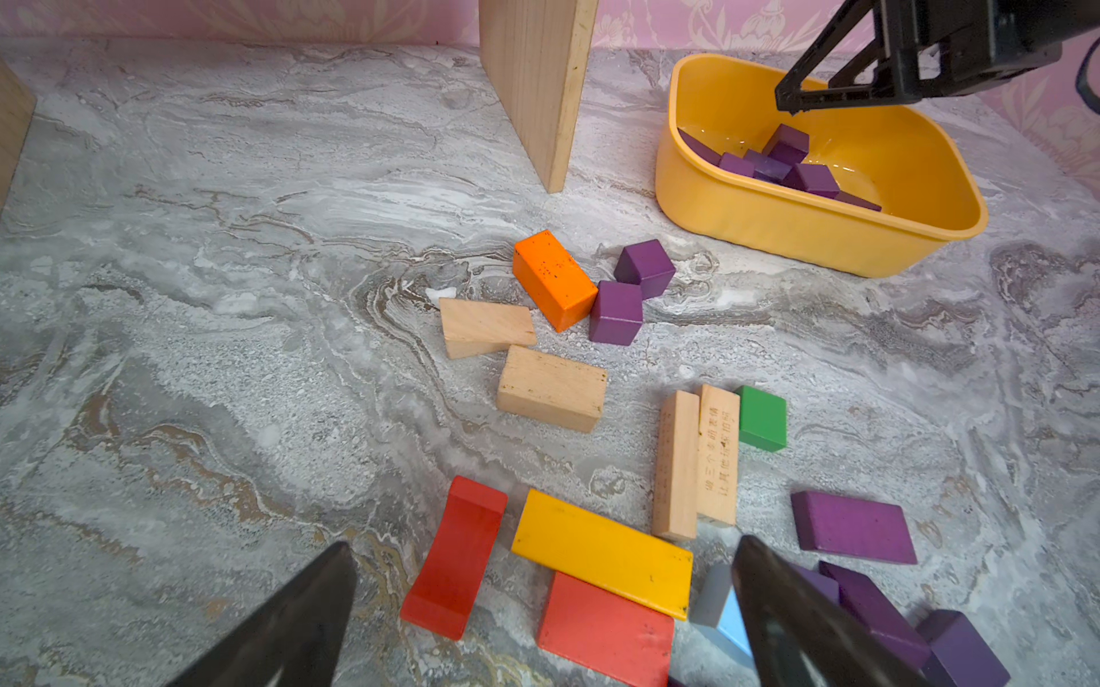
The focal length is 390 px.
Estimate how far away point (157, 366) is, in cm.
22.6
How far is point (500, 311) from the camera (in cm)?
25.9
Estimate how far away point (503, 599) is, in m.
0.19
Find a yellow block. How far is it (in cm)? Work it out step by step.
Position in the image: (570, 540)
Edge pixels: (520, 520), (689, 587)
Size in pixels = sqrt((689 - 520)^2 + (587 - 520)^2) = 182 px
True size: about 9.0 cm
Distance from the camera = focal length * true size / size in pixels = 390 * 9.0 / 182 = 19.3 cm
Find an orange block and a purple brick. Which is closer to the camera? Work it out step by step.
Orange block: at (559, 287), depth: about 25.2 cm
Purple brick: at (845, 525), depth: about 21.8 cm
Comparison: 21.8 < 25.2
Answer: purple brick
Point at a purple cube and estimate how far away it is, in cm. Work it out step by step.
Position in the image: (643, 268)
Edge pixels: (622, 250), (670, 282)
Size in pixels = sqrt((670 - 622)^2 + (282 - 250)^2) = 58 px
True size: about 4.0 cm
Distance from the camera = focal length * true size / size in pixels = 390 * 4.0 / 58 = 26.9 cm
